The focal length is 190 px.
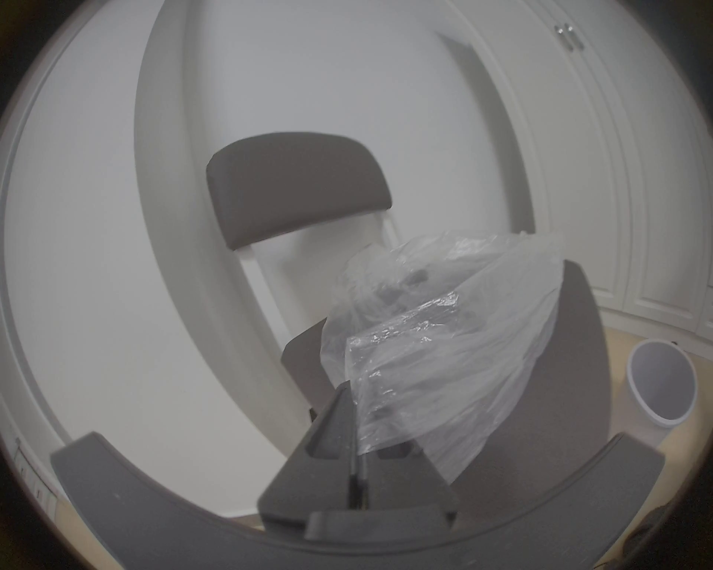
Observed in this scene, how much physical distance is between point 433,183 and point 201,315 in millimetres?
748

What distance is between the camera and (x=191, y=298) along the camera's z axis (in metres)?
0.22

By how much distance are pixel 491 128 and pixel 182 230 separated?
1320 millimetres

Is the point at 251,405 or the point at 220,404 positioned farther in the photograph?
the point at 251,405

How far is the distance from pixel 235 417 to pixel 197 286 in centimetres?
20.8

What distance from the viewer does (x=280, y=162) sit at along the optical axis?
28.5 cm

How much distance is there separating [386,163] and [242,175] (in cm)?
44.7

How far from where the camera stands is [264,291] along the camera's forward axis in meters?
0.30

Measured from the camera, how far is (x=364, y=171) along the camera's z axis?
0.39 meters

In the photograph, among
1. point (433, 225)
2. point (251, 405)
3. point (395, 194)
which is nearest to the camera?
point (251, 405)

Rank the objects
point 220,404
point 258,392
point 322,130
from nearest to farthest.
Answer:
point 220,404
point 258,392
point 322,130

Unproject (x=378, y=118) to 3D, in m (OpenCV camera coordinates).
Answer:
(0.071, -0.542, 0.498)

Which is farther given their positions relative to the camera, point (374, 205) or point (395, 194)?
point (395, 194)

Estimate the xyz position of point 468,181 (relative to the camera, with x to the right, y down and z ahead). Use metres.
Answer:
(0.473, -0.436, 0.675)

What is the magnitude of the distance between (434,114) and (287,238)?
74.1 centimetres

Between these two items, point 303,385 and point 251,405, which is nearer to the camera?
point 303,385

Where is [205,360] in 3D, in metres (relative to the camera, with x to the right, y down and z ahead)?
(-0.193, 0.097, 0.196)

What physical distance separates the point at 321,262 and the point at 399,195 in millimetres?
328

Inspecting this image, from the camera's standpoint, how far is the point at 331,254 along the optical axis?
0.52 metres

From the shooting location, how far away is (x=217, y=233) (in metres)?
0.41

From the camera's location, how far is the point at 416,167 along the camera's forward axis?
0.57 metres

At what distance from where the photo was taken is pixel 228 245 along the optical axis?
0.26 m

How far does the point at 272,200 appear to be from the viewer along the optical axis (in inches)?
10.94
